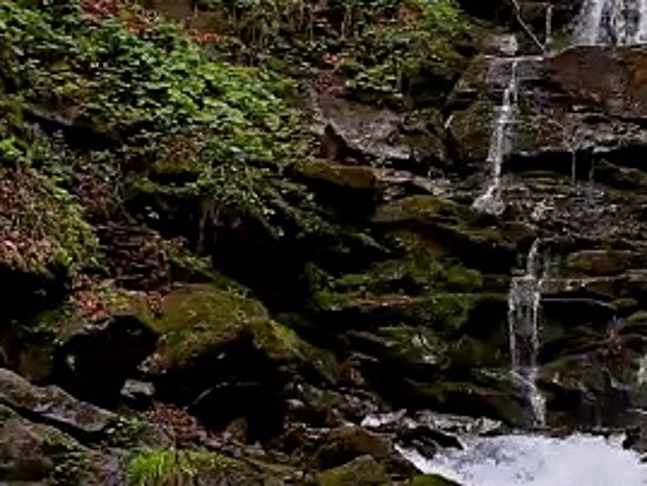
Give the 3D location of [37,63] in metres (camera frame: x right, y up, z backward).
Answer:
(-2.98, 1.86, -13.02)

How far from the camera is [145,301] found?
1050cm

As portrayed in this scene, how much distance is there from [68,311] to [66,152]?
2.96 metres

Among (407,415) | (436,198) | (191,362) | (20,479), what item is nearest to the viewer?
(20,479)

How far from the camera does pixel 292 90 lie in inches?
607

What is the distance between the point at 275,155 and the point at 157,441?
5.38 metres

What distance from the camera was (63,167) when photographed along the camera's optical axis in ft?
38.5

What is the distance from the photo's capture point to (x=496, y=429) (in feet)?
38.8

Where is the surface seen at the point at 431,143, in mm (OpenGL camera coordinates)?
(1336, 1234, -15577)

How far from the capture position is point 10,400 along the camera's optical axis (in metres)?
8.20

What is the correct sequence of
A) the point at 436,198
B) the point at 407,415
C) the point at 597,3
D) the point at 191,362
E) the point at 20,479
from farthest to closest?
the point at 597,3 → the point at 436,198 → the point at 407,415 → the point at 191,362 → the point at 20,479

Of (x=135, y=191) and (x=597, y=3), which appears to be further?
(x=597, y=3)

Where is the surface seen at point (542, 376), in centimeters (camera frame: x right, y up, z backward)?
(222, -135, -1296)

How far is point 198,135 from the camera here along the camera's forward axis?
13138 mm

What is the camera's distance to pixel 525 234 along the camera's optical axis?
14041mm

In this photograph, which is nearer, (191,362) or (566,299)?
(191,362)

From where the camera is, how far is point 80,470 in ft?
24.4

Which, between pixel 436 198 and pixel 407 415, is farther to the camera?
pixel 436 198

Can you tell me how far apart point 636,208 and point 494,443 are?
4.77m

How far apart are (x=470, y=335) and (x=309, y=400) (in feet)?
9.39

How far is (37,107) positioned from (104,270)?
2460 mm

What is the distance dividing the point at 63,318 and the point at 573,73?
29.2 feet

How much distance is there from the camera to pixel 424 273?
13438 millimetres
